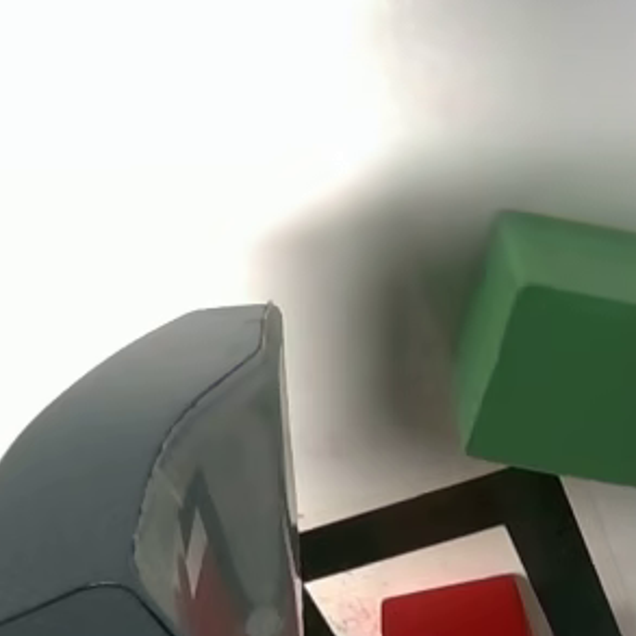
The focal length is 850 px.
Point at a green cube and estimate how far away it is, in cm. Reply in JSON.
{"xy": [593, 331], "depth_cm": 15.6}
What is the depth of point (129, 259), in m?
0.202
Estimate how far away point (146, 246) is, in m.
0.200
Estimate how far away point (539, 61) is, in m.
0.170
